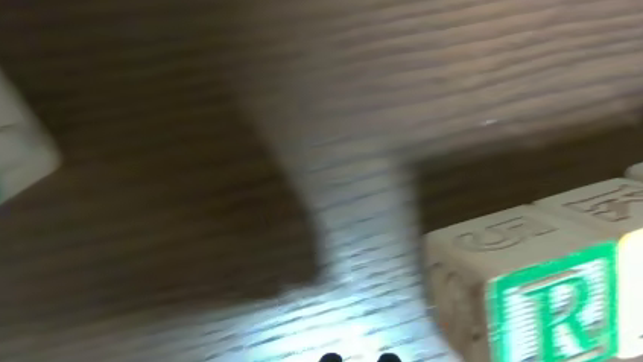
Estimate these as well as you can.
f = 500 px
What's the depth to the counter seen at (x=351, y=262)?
roughly 4.5 in
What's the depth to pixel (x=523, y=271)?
roughly 3.5 in
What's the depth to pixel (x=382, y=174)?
roughly 4.4 in
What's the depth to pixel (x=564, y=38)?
roughly 4.5 in
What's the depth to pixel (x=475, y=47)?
roughly 4.3 in
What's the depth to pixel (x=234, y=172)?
roughly 4.1 in
